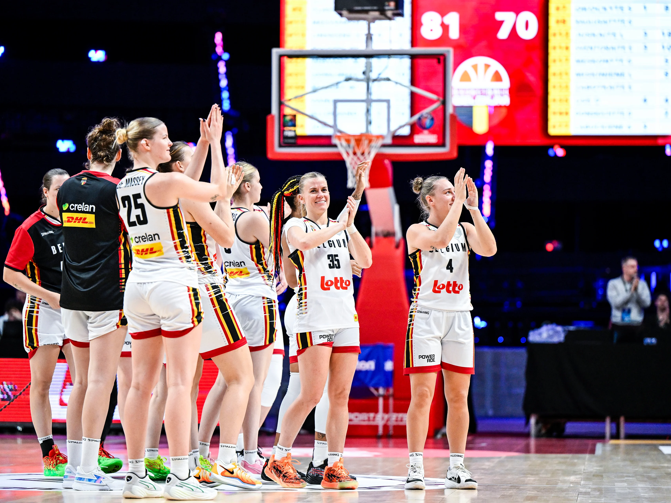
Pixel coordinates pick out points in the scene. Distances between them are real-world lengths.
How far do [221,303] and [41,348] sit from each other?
216 centimetres

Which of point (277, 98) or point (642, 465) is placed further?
point (277, 98)

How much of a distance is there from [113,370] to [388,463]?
3694mm

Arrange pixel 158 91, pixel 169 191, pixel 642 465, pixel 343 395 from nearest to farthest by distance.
pixel 169 191 < pixel 343 395 < pixel 642 465 < pixel 158 91

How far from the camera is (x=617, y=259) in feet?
130

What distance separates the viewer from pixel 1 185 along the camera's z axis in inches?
1400

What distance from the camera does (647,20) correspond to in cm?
1973

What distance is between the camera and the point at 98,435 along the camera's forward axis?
8912 millimetres

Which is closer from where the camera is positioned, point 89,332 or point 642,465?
point 89,332

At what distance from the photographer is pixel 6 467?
1162cm

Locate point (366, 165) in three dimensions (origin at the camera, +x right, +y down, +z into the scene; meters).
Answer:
(0.18, -0.49, 9.65)

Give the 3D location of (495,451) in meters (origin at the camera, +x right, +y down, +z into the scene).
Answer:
(1.40, 1.74, 14.92)

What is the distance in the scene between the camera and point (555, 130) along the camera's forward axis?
1961 cm

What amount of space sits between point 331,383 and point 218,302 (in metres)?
1.15

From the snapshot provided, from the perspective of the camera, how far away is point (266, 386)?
11176 mm

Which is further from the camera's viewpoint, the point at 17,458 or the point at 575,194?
the point at 575,194

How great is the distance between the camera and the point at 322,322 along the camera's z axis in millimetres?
9547

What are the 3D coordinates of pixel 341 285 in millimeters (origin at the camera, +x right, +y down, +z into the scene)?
(33, 194, 9766)

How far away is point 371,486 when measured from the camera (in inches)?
378

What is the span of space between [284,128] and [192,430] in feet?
32.3

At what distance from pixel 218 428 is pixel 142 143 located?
10.7 meters

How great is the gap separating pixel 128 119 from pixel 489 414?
14.3 m

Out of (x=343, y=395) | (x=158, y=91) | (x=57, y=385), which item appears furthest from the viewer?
(x=158, y=91)
